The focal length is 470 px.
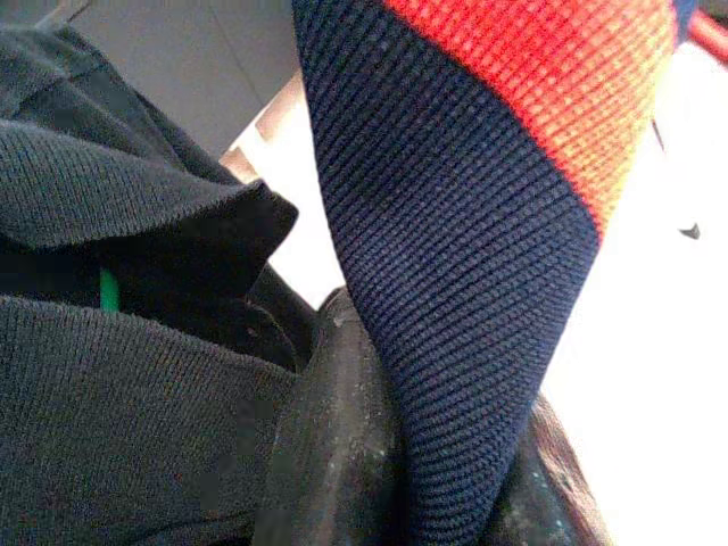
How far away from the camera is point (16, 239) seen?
2.90 inches

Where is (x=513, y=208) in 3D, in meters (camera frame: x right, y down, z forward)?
(0.015, -0.006, 0.047)

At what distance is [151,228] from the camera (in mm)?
86

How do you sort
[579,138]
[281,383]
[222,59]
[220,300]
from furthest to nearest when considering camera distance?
[222,59], [220,300], [281,383], [579,138]

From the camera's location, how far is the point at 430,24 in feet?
0.148

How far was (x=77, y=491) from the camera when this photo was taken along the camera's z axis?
7.2 cm

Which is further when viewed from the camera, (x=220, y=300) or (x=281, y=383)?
(x=220, y=300)

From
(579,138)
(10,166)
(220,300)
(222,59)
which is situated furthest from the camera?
(222,59)

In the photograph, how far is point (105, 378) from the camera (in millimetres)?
74

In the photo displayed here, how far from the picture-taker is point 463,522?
0.053 metres

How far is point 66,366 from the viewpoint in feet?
0.230

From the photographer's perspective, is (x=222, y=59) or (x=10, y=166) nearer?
(x=10, y=166)

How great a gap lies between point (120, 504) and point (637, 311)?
2.689 ft

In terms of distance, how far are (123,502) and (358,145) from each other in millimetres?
71

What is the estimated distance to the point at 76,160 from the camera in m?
0.076

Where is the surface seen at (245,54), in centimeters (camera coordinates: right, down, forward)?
(-19.6, -33.9, 72.0)

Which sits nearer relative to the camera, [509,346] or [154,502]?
[509,346]

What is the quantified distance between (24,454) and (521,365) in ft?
0.236

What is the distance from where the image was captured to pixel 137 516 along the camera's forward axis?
0.077m

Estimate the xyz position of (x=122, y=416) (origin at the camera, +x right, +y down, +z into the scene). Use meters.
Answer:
(-0.041, 0.025, 0.076)

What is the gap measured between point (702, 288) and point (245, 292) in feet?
2.775

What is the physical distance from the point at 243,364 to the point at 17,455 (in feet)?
0.116
